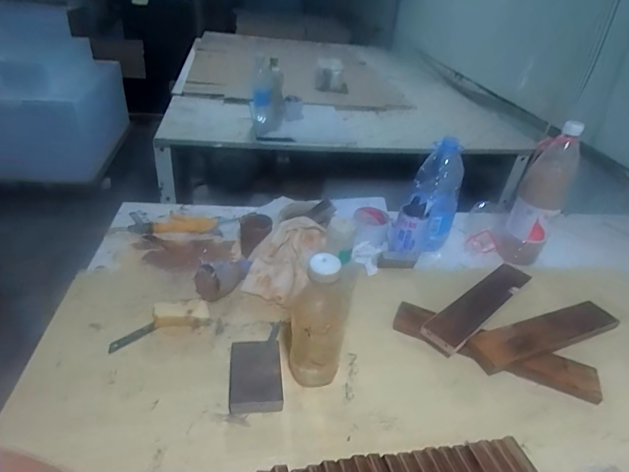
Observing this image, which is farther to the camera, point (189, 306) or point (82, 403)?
point (189, 306)

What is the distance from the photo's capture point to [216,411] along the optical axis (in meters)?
0.525

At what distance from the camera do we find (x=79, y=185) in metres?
2.161

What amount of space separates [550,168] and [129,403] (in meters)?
0.837

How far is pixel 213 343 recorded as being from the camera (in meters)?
0.616

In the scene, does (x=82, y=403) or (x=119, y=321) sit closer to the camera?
(x=82, y=403)

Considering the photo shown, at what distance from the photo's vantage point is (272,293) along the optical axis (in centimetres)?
68.2

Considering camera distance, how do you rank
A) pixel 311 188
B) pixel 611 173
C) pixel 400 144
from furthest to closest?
pixel 311 188 > pixel 400 144 > pixel 611 173

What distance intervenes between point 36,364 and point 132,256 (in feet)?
0.884

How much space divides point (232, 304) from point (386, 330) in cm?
26.3

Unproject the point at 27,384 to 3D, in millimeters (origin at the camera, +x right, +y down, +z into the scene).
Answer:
(-371, 191, 513)

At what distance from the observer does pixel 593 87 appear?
1189mm

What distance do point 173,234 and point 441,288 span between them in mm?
553

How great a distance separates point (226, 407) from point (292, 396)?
0.091 meters

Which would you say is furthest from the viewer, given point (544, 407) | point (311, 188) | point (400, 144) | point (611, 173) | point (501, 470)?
point (311, 188)

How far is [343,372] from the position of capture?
0.591m

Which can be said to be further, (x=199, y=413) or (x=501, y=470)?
(x=199, y=413)

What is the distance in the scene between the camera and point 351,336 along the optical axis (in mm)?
651

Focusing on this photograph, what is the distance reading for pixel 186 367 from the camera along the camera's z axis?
58.1 cm

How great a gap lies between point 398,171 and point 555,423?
3.534 ft

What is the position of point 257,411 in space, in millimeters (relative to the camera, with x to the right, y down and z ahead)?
(-75, 232, 525)

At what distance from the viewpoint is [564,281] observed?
794 mm

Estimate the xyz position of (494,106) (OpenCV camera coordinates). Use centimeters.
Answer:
(73.3, -52.8, 162.1)
